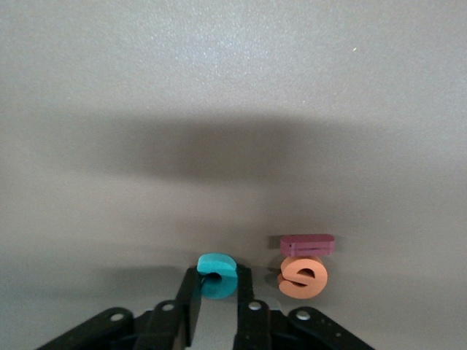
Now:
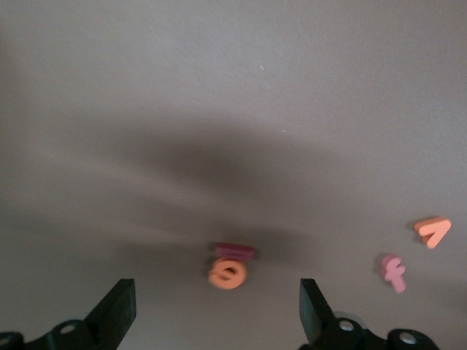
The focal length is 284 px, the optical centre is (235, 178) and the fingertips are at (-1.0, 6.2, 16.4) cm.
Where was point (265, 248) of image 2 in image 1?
[348, 234]
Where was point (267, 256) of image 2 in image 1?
[353, 245]
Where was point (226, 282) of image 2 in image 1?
[304, 288]
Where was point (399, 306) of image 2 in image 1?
out of view
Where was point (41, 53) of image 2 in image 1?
out of view
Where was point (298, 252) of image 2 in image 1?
[398, 233]
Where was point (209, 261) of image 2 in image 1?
[274, 262]
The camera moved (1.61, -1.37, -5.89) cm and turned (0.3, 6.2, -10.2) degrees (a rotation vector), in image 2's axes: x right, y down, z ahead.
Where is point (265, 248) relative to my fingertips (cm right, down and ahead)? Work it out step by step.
In image 1: (348, 234)
Lens distortion: small
With the camera's turn undone = (348, 234) rotated by (-0.3, -6.2, 10.2) degrees = (303, 249)
Parallax in x = 303 − 265 = 38 px
Pixels from centre = 303 − 235 = 68 px
Depth = (focal length × move right − pixels from centre × move ahead) ÷ parallax = (284 × 1.61 − 68 × (-5.89)) ÷ 38 = (457.24 − (-400.52)) ÷ 38 = 857.76 ÷ 38 = 22.6 cm
Right of the camera = (x − centre x) × depth ÷ focal length = (265 − 235) × 22.6 ÷ 284 = 2.4 cm
Down from the camera = (y − centre y) × depth ÷ focal length = (248 − 178) × 22.6 ÷ 284 = 5.6 cm
From the fingertips = (right, down, depth) − fingertips = (2.4, 5.6, 22.6) − (-1.0, 6.2, 16.4) = (3.4, -0.6, 6.2) cm
Between the fingers? no
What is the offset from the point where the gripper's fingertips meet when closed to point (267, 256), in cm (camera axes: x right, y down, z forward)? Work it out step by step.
In image 1: (353, 245)
Lens distortion: small
With the camera's turn undone = (353, 245) rotated by (-0.3, -6.2, 10.2) degrees = (306, 261)
Parallax in x = 306 − 267 = 39 px
Pixels from centre = 306 − 235 = 71 px
Depth = (focal length × move right − pixels from centre × move ahead) ÷ parallax = (284 × 1.61 − 71 × (-5.89)) ÷ 39 = (457.24 − (-418.19)) ÷ 39 = 875.43 ÷ 39 = 22.4 cm
Right of the camera = (x − centre x) × depth ÷ focal length = (267 − 235) × 22.4 ÷ 284 = 2.5 cm
Down from the camera = (y − centre y) × depth ÷ focal length = (256 − 178) × 22.4 ÷ 284 = 6.2 cm
From the fingertips = (right, down, depth) − fingertips = (2.5, 6.2, 22.4) − (-1.0, 6.2, 16.4) = (3.5, 0.0, 6.0) cm
Between the fingers? no
